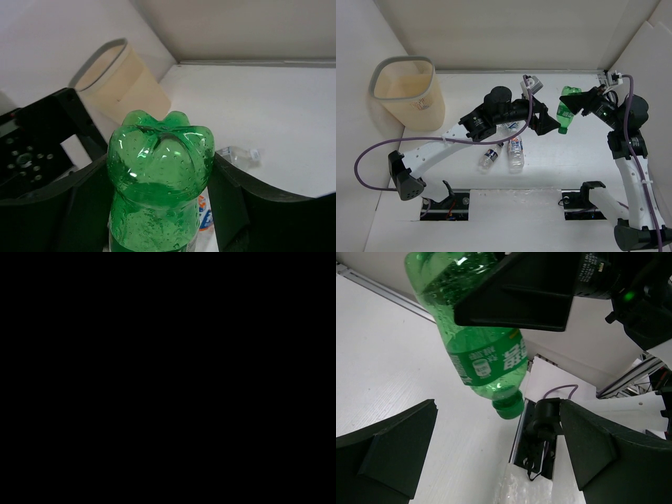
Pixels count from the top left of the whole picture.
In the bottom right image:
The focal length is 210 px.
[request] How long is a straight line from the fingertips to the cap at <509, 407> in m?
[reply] roughly 0.062 m
